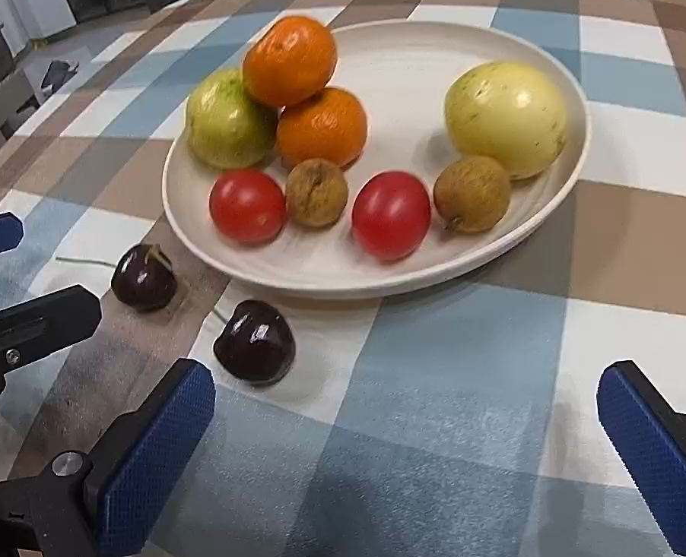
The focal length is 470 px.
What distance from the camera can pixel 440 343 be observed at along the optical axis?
0.165 m

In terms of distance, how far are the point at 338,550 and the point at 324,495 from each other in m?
0.019

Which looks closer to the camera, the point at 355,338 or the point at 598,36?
the point at 355,338

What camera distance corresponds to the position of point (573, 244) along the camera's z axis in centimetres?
17.5

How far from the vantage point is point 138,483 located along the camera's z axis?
0.080 m

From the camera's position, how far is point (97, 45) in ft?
7.415

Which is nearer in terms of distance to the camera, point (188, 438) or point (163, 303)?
point (188, 438)

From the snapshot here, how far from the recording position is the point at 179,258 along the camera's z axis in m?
0.223

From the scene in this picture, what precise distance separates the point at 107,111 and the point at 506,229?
36.1 cm

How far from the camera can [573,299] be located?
0.161 m

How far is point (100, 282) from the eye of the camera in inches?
8.97

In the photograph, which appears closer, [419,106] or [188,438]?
[188,438]

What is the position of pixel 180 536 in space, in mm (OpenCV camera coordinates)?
(-60, 92, 142)

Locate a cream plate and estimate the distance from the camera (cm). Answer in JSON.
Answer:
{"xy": [423, 277], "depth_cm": 14.8}

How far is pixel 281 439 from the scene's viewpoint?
15.7cm

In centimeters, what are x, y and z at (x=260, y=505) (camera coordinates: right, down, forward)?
(-3.0, 7.7, 14.4)

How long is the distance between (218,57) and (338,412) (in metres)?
0.338

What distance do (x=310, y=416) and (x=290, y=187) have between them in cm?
9.4
